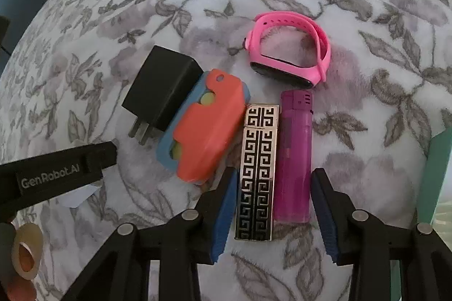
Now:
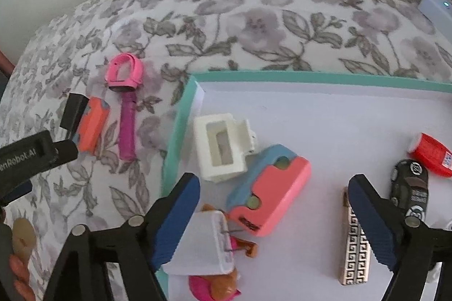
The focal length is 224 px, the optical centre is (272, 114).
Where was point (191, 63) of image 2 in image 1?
[419, 88]
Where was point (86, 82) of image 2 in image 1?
[183, 32]
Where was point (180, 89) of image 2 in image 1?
[398, 122]
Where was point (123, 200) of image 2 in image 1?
[265, 284]
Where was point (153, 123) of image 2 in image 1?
[351, 168]
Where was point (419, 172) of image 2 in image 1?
out of view
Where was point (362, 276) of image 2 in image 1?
out of view
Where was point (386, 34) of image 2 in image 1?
out of view
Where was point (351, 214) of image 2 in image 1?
out of view
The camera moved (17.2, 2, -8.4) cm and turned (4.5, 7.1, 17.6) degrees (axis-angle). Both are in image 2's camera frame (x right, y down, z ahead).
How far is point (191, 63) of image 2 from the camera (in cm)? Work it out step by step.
Match in image 1: (419, 88)
Lens distortion: too large to triangulate
Depth ≈ 23.4 cm
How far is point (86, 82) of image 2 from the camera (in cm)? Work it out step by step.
Match in image 1: (183, 32)
Lens distortion: too large to triangulate
Depth ≈ 25.7 cm
